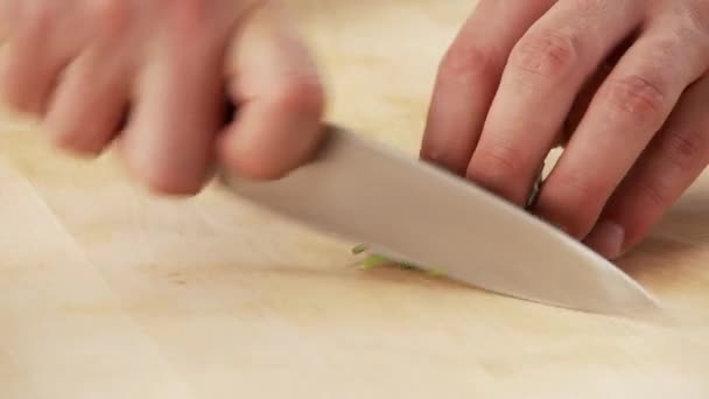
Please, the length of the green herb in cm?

~3.3 centimetres

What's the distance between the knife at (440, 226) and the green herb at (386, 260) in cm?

~3.8 centimetres

